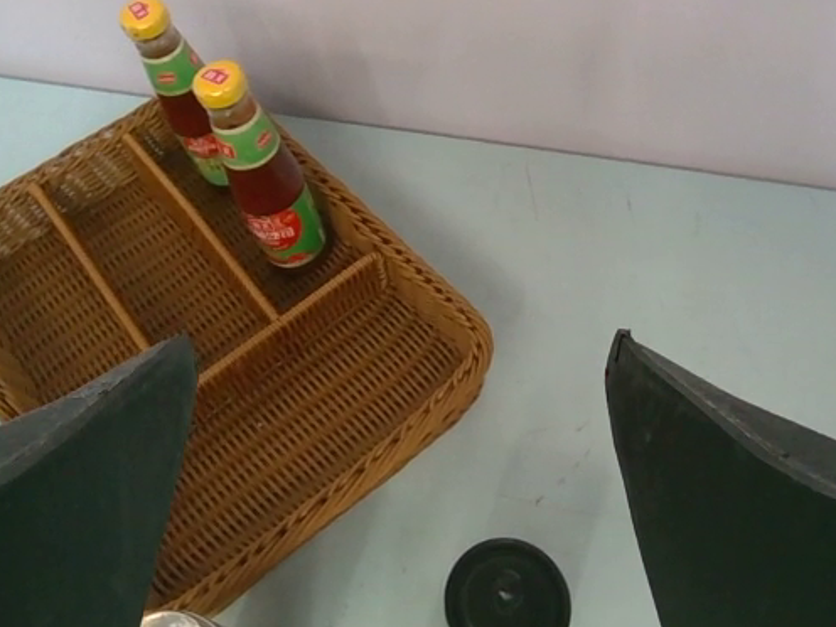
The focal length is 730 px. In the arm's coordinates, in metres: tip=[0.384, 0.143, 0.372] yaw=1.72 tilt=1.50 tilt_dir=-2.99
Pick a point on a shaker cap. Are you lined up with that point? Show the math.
Shaker cap: at (506, 604)
Where the gripper would land if it went straight down: (464, 600)
Gap right in the picture ≈ 0.020 m
Gap up in the picture ≈ -0.003 m
Picture right, in the arm's axes = (cos(yaw), sin(yaw)) = (cos(1.72), sin(1.72)) = (-0.149, 0.989)
Picture up, in the arm's axes = (-sin(yaw), cos(yaw)) = (-0.989, -0.149)
Move = gap right × picture right + gap up × picture up = 0.020 × (-0.149, 0.989) + (-0.003) × (-0.989, -0.149) = (0.000, 0.020) m
New position = tip + move = (0.384, 0.143) + (0.000, 0.020) = (0.384, 0.163) m
Length of the move = √(0.000² + 0.020²) = 0.02000 m
Lined up (within 0.02 m)? 0.02000 ≥ 0.02, so no
